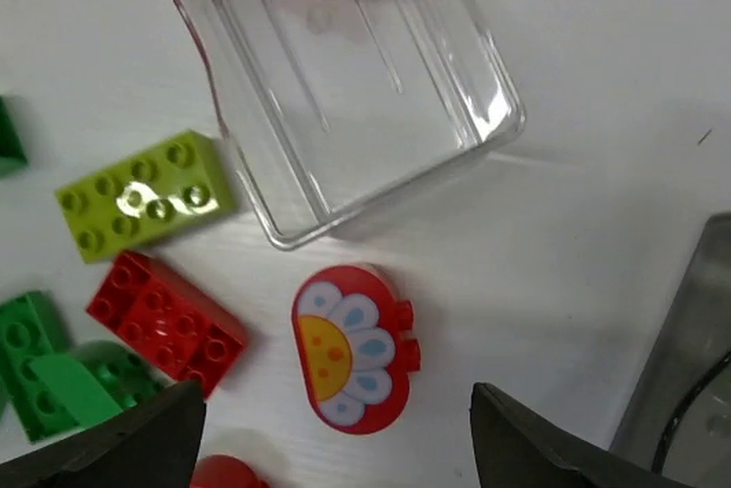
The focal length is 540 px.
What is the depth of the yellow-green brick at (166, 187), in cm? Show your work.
Actual size ≈ 6.7 cm
Edge pixels: (68, 228), (221, 166)
Size in pixels = √((221 - 68)² + (228 - 166)²) = 165 px
Depth = focal length × actual size / size in pixels = 540 × 6.7 / 165 = 21.9 cm
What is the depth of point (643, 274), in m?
0.208
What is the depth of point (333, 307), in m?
0.194
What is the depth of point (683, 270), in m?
0.206
